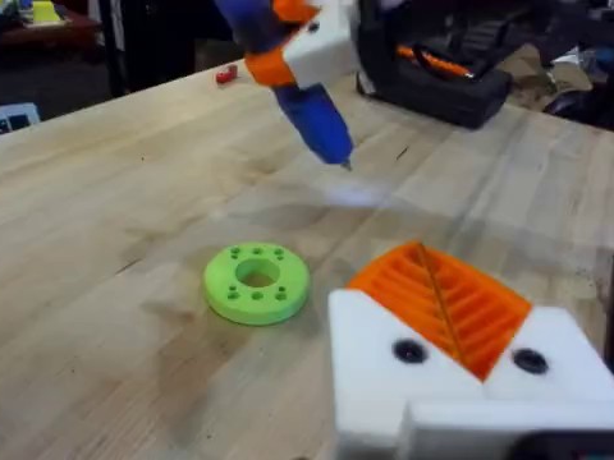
**How much is the width of the green disc @ (256, 274)?**
8.7cm

**What's the distance from my viewpoint to the green disc @ (256, 274)?**
42.0cm

